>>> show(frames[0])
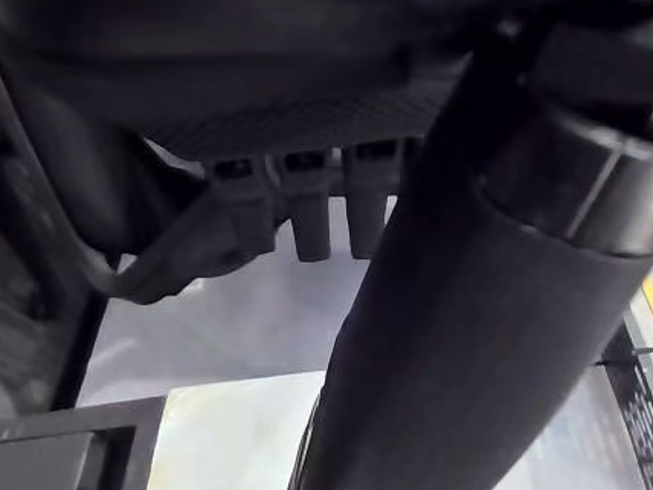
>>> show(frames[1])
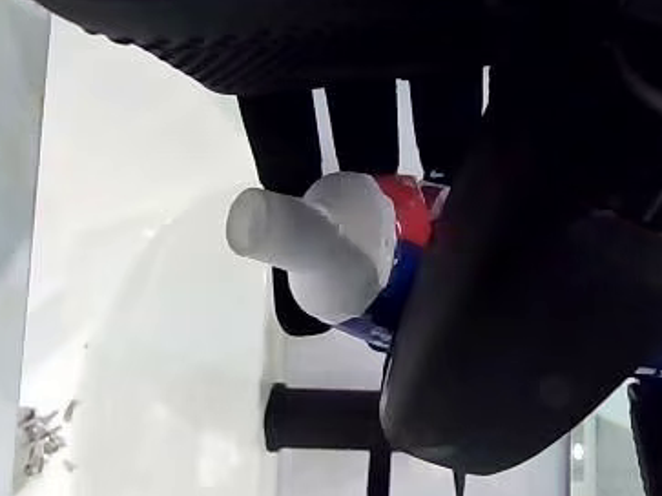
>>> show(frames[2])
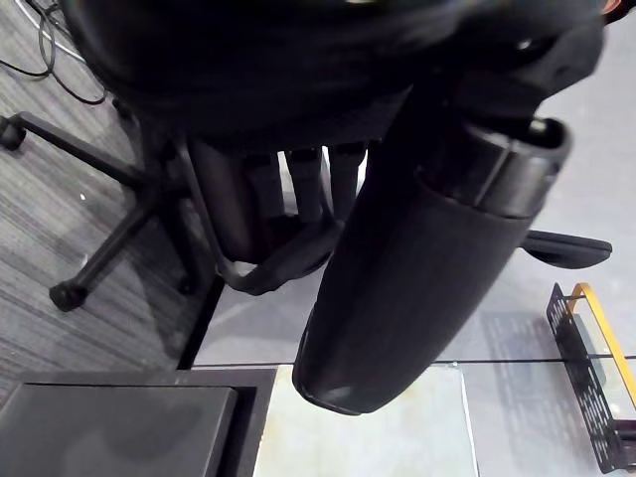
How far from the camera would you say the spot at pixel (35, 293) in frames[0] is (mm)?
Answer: 961
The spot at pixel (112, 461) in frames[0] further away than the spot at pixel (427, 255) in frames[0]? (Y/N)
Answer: Y.
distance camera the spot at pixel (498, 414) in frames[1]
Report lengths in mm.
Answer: 66
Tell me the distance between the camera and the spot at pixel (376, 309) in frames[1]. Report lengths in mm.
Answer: 89
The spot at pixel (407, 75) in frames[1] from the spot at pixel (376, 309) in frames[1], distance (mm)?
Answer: 37
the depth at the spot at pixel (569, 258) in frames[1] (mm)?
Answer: 47
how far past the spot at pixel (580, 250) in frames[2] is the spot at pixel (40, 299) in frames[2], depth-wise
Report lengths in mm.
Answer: 255
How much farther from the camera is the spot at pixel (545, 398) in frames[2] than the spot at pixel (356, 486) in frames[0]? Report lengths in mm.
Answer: 533
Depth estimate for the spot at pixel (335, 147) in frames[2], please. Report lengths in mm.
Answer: 110
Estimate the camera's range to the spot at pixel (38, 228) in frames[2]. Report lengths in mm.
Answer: 675
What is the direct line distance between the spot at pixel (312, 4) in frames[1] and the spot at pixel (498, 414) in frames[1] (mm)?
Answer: 51
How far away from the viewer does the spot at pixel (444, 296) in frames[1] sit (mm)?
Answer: 59
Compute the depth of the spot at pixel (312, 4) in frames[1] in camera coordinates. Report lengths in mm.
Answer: 55
